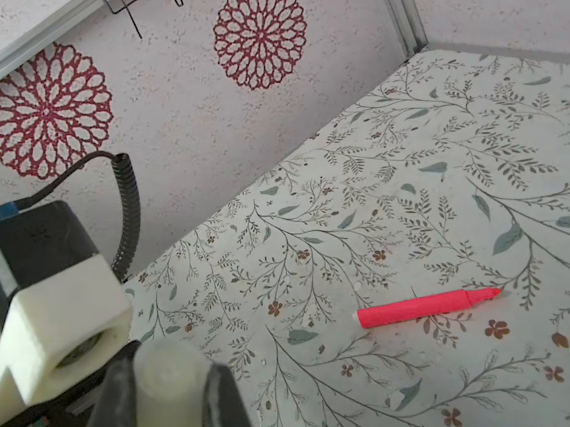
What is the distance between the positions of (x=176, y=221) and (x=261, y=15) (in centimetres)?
36.6

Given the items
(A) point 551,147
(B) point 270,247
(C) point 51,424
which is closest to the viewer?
(C) point 51,424

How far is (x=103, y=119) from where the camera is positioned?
25.58 inches

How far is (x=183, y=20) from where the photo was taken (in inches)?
25.70

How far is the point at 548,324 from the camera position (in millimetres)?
420

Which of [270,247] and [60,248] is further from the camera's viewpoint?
[270,247]

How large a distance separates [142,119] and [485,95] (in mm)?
486

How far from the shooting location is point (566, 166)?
51.6cm

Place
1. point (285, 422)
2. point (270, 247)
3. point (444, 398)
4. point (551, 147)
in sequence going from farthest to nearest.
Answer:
1. point (270, 247)
2. point (551, 147)
3. point (285, 422)
4. point (444, 398)

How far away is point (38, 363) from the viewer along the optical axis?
11.1 cm

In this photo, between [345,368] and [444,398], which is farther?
[345,368]

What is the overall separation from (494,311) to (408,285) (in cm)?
7.3

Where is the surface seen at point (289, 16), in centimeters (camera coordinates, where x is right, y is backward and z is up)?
(0.8, -74.1, 31.6)

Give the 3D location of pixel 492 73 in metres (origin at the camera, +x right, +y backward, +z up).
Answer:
(0.272, -0.672, 0.186)

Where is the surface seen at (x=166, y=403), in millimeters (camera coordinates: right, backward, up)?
(-23, -87, -34)

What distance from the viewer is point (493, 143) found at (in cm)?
57.6

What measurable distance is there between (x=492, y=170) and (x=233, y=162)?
39.7 cm

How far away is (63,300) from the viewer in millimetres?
119

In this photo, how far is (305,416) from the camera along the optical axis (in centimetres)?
43.8

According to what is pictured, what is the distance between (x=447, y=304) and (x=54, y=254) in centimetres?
38.8

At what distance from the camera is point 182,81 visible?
691 millimetres

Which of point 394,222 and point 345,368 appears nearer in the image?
point 345,368

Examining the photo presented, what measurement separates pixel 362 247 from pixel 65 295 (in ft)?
1.473
